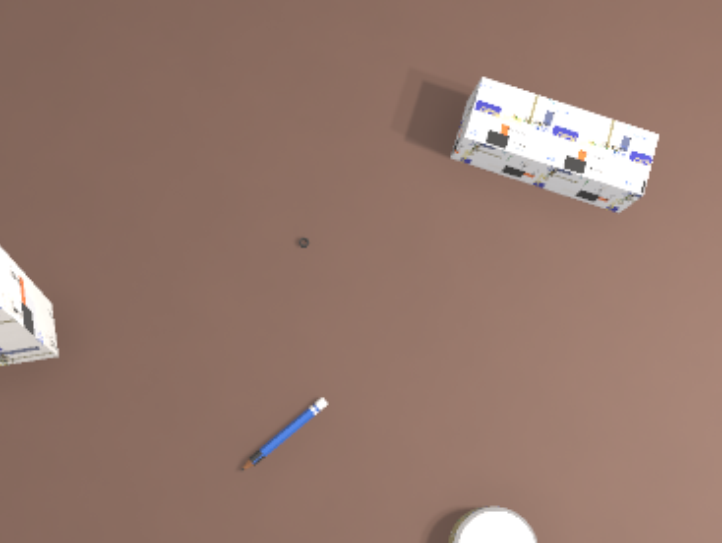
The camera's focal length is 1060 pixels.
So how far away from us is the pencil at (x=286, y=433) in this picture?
Somewhere near 1.06 m.
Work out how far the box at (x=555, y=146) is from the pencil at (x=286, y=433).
Estimated: 0.40 m.
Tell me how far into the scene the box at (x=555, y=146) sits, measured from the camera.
Roughly 1.10 m from the viewpoint.
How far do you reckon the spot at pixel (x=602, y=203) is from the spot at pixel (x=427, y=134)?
They're about 0.20 m apart.
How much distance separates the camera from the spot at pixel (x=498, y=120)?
Around 1.10 m.
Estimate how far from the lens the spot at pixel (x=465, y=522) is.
1.04 m, roughly.
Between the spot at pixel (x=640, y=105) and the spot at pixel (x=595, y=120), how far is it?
They're about 0.11 m apart.
